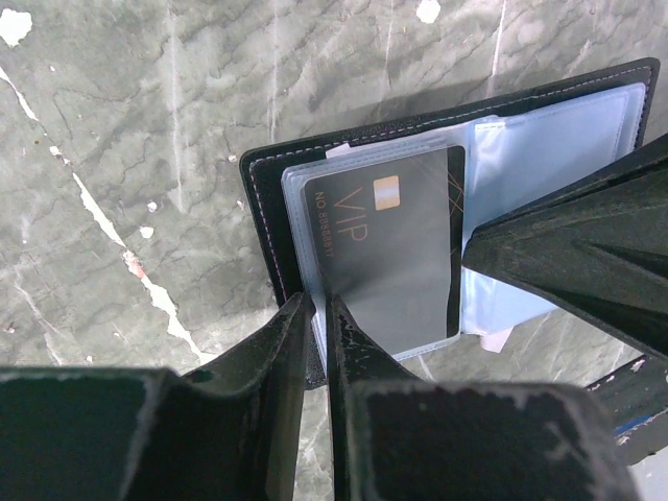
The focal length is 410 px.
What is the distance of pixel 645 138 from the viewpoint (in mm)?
173

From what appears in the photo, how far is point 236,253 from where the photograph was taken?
5.55 inches

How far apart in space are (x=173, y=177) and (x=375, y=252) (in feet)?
0.233

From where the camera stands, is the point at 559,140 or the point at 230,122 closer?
the point at 230,122

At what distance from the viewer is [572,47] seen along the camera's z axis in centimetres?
14.5

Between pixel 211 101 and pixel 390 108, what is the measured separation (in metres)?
0.057

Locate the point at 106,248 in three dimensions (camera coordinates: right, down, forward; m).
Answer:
(-0.071, -0.001, 0.128)

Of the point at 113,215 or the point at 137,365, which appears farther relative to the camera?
the point at 137,365

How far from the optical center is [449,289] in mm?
164

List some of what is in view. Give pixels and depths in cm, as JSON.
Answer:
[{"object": "dark VIP credit card", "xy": [391, 251], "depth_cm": 14.7}, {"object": "marbled grey table", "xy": [125, 157], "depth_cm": 11.8}]

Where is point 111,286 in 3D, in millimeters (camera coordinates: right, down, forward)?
(-73, 11, 133)

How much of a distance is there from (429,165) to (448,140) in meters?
0.010

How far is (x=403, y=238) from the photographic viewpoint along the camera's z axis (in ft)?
0.479

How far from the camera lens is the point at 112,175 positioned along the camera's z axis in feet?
0.391

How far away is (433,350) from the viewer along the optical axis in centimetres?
19.1

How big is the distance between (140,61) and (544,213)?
0.125 m

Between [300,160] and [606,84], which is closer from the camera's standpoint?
[300,160]

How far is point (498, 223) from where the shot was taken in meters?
0.139
